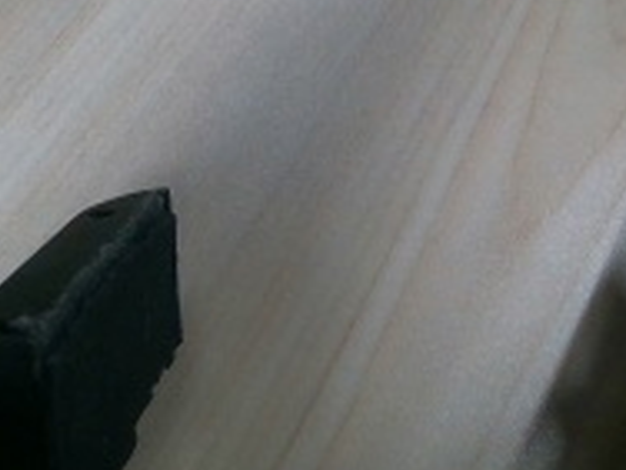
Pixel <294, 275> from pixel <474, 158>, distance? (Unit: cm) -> 3
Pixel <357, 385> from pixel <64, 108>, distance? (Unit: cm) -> 7
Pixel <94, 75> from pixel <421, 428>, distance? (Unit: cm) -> 8
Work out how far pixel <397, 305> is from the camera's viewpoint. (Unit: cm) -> 11
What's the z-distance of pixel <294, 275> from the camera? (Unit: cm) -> 11
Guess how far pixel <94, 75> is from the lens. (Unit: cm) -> 12
